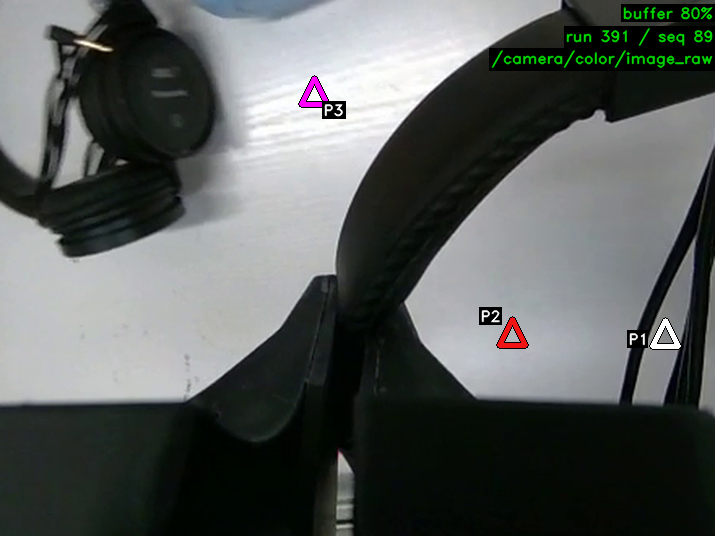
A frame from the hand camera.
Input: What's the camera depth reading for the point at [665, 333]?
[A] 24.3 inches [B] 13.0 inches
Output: B
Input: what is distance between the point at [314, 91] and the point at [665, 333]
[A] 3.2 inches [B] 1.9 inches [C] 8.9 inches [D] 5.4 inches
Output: C
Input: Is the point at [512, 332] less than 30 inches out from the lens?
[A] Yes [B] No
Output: A
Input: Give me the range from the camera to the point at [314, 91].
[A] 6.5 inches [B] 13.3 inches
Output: B
